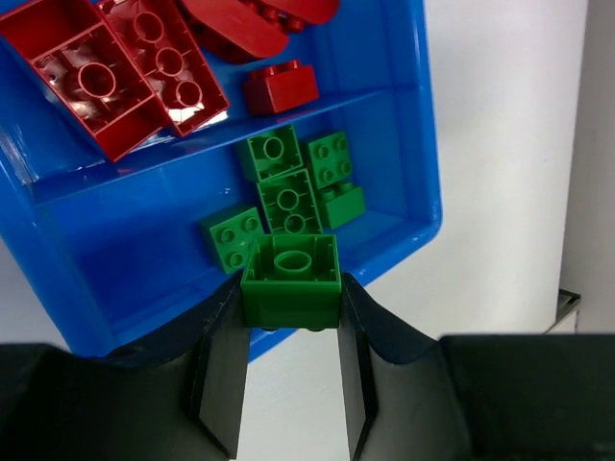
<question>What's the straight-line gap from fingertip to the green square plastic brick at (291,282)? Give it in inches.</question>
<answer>1.1 inches</answer>
